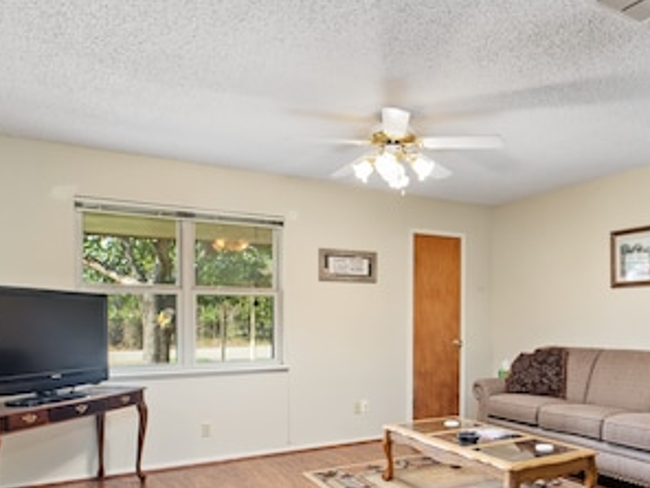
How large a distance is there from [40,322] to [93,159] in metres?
1.38

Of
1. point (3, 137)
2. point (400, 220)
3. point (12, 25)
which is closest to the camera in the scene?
point (12, 25)

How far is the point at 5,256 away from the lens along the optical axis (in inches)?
161

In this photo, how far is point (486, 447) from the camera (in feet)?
9.72

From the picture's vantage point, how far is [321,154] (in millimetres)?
4258

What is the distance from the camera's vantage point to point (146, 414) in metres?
3.98

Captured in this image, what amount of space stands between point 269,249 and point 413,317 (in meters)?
1.62

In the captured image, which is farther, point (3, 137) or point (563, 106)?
point (3, 137)

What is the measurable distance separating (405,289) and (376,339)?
0.60 m

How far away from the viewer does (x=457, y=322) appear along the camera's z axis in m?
5.64

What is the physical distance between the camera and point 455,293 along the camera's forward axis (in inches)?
223

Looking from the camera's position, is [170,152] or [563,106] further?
[170,152]

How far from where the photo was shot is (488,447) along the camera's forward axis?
2.96 metres

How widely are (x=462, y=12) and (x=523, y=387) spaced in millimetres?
3387

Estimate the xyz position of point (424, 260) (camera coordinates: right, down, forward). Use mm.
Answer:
(1069, 199, 5536)

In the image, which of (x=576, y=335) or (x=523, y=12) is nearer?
(x=523, y=12)

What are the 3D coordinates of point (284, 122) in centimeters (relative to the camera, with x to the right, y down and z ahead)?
(-22, -74, 361)

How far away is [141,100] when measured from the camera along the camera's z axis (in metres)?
3.41

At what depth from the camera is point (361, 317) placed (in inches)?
203

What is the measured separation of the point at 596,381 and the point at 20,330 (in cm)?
414

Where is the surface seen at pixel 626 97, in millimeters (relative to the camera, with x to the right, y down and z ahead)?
(1734, -815, 3019)

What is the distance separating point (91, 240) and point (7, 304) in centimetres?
107

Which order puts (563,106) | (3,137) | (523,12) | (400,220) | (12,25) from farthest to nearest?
(400,220) → (3,137) → (563,106) → (12,25) → (523,12)
